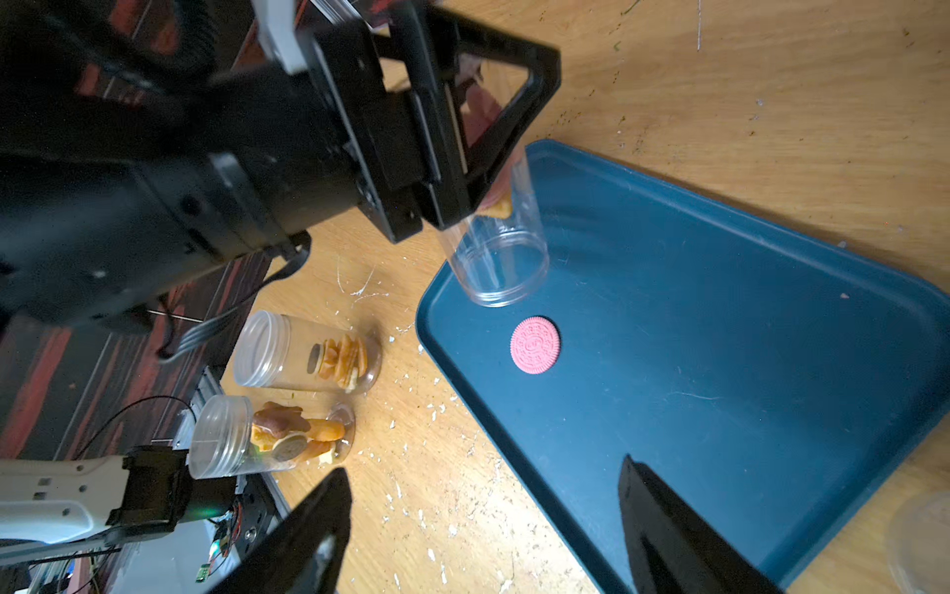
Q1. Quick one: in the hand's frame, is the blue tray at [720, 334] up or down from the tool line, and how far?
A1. 23 mm down

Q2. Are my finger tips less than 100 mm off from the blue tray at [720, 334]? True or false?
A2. false

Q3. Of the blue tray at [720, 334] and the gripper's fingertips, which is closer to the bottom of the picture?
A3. the gripper's fingertips

